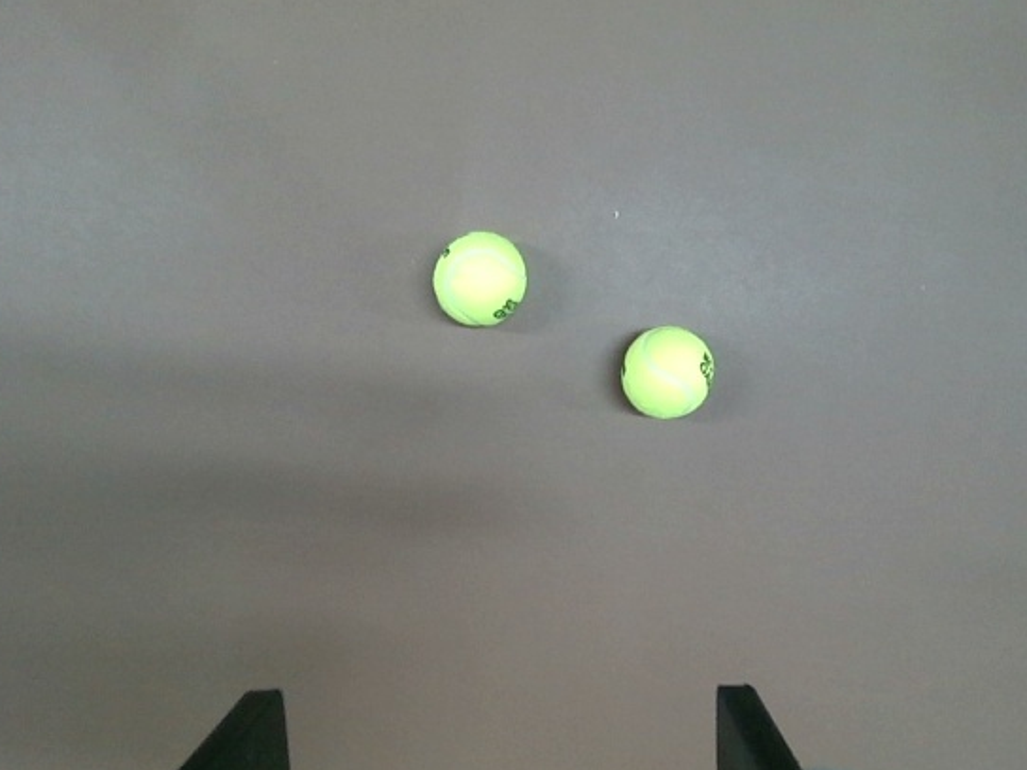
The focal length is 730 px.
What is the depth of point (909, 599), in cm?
61.4
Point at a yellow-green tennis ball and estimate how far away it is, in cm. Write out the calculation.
Location: (480, 278)
Edges: (433, 279), (525, 279)
Span in the image = 525 - 433 = 92 px
True span ≈ 6.5 cm
Depth = focal length × true span / span in the image = 730 × 6.5 / 92 = 51.6 cm
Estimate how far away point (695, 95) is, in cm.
54.4
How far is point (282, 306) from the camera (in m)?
0.566
